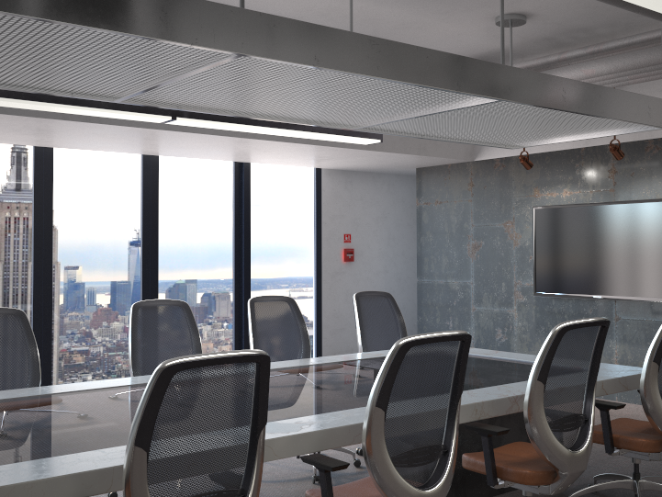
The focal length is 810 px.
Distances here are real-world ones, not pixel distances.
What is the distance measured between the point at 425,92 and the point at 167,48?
1468 mm

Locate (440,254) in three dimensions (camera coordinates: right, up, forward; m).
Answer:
(1.33, -0.07, 9.88)

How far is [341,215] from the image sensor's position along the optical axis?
10.6 metres

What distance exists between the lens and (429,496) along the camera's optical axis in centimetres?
317

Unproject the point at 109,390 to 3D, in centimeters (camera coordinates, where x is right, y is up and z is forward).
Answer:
(-117, -75, 440)

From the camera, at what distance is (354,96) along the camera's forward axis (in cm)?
437

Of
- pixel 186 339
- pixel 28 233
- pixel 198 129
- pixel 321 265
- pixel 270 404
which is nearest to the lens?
pixel 270 404

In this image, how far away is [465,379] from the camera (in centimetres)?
459

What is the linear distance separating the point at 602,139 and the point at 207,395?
639cm

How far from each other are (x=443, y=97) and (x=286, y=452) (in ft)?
7.08

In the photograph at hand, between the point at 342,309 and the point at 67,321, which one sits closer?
the point at 67,321

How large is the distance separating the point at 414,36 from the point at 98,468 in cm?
516

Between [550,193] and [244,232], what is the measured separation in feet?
11.8

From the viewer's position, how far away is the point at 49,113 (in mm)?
6535

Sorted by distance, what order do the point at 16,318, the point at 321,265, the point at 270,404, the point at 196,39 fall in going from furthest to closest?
the point at 321,265 > the point at 16,318 > the point at 270,404 > the point at 196,39

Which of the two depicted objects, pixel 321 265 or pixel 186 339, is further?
pixel 321 265

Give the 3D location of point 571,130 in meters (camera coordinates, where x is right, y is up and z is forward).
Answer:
(1.68, 0.82, 5.59)

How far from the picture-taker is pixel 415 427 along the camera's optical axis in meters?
3.28

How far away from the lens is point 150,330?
5372 millimetres

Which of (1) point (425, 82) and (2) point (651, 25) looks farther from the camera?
(2) point (651, 25)

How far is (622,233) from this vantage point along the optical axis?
769 centimetres

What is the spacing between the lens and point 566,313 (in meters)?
8.38

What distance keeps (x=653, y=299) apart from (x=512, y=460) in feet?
13.5
